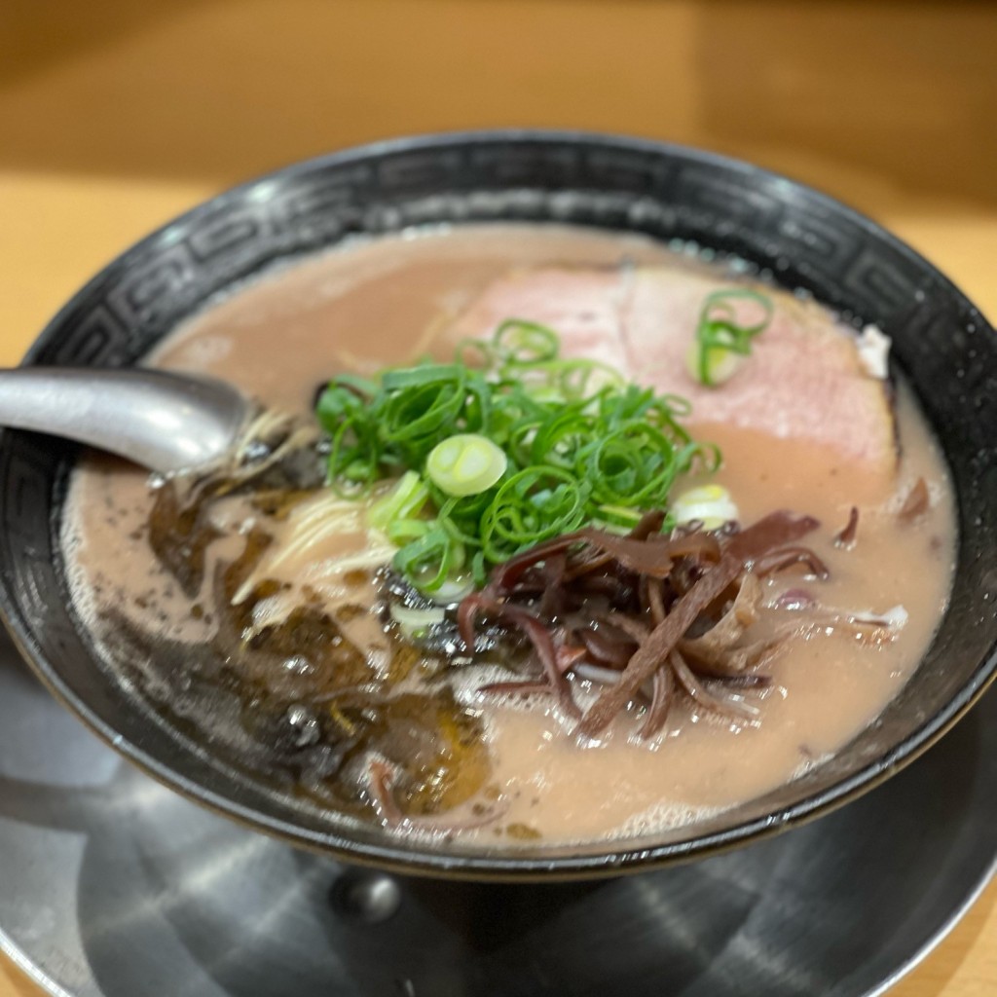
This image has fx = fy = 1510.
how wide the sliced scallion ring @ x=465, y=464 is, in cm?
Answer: 1.5
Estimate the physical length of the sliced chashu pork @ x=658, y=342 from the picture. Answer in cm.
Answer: 9.0
